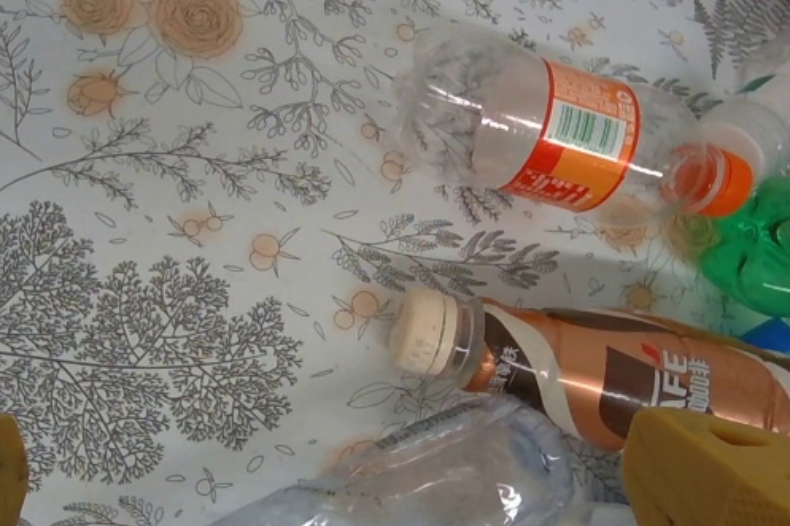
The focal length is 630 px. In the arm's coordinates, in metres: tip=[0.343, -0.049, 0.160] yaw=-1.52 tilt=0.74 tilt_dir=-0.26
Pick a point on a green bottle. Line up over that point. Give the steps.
Green bottle: pixel (765, 253)
Where the gripper would land: (218, 404)
Offset right in the picture ≈ 0.234 m
Offset up in the picture ≈ 0.058 m
Picture right, in the arm's axes = (cos(yaw), sin(yaw)) = (cos(-1.52), sin(-1.52)) = (0.051, -0.999)
Picture up, in the arm's axes = (-sin(yaw), cos(yaw)) = (0.999, 0.051)
Move = offset right × picture right + offset up × picture up = 0.234 × (0.051, -0.999) + 0.058 × (0.999, 0.051) = (0.070, -0.231) m
Target = tip + move = (0.343, -0.049) + (0.070, -0.231) = (0.413, -0.280) m
Length of the move = √(0.070² + (-0.231)²) = 0.241 m
Lined up before the move (within 0.02 m)? 0.241 ≥ 0.02, so no
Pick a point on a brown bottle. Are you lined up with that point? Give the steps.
Brown bottle: pixel (588, 367)
Where the gripper would land: (218, 404)
Offset right in the picture ≈ 0.131 m
Offset up in the picture ≈ 0.010 m
Picture right, in the arm's axes = (cos(yaw), sin(yaw)) = (cos(-1.52), sin(-1.52)) = (0.051, -0.999)
Picture up, in the arm's axes = (-sin(yaw), cos(yaw)) = (0.999, 0.051)
Move = offset right × picture right + offset up × picture up = 0.131 × (0.051, -0.999) + 0.010 × (0.999, 0.051) = (0.017, -0.130) m
Target = tip + move = (0.343, -0.049) + (0.017, -0.130) = (0.360, -0.179) m
Length of the move = √(0.017² + (-0.130)²) = 0.131 m
Lined up (within 0.02 m)? 0.131 ≥ 0.02, so no
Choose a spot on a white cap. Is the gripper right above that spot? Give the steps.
White cap: pixel (422, 337)
Where the gripper would land: (218, 404)
Offset right in the picture ≈ 0.072 m
Offset up in the picture ≈ 0.023 m
Picture right, in the arm's axes = (cos(yaw), sin(yaw)) = (cos(-1.52), sin(-1.52)) = (0.051, -0.999)
Picture up, in the arm's axes = (-sin(yaw), cos(yaw)) = (0.999, 0.051)
Move = offset right × picture right + offset up × picture up = 0.072 × (0.051, -0.999) + 0.023 × (0.999, 0.051) = (0.027, -0.071) m
Target = tip + move = (0.343, -0.049) + (0.027, -0.071) = (0.370, -0.120) m
Length of the move = √(0.027² + (-0.071)²) = 0.076 m
Lined up (within 0.02 m)? 0.076 ≥ 0.02, so no
